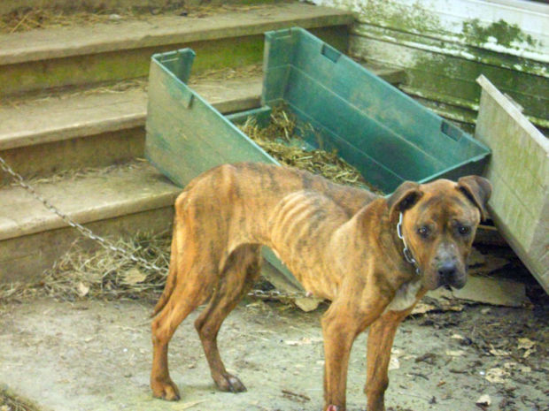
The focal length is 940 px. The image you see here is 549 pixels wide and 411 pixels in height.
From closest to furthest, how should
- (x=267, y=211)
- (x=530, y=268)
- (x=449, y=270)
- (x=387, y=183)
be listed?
(x=449, y=270), (x=267, y=211), (x=530, y=268), (x=387, y=183)

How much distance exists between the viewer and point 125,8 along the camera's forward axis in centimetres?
706

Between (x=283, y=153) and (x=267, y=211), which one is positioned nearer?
(x=267, y=211)

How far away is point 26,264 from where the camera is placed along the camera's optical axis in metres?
5.32

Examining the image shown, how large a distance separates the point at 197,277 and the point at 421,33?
355 cm

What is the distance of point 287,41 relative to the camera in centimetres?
619

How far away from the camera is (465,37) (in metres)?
6.71

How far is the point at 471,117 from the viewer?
22.2 feet

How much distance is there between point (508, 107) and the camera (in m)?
5.17

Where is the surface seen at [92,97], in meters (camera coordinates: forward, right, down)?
(6.23, -1.20, -0.71)

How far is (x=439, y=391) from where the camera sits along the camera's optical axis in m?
4.62

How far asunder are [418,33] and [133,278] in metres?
2.98

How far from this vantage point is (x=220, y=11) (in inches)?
286

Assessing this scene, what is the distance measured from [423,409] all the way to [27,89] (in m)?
3.37

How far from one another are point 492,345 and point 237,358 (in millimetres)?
1443

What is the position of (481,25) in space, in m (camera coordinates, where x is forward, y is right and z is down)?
(6.60, 1.45, -1.27)

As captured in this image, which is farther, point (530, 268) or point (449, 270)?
point (530, 268)

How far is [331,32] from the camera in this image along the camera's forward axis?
7.38m

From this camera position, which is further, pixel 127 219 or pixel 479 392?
pixel 127 219

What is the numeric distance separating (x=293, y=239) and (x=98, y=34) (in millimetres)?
2984

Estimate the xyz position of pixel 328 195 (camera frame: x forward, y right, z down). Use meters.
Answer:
(4.05, 0.23, -0.04)

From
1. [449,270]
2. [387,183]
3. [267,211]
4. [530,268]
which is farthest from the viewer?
[387,183]

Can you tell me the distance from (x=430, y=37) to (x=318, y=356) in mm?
3032
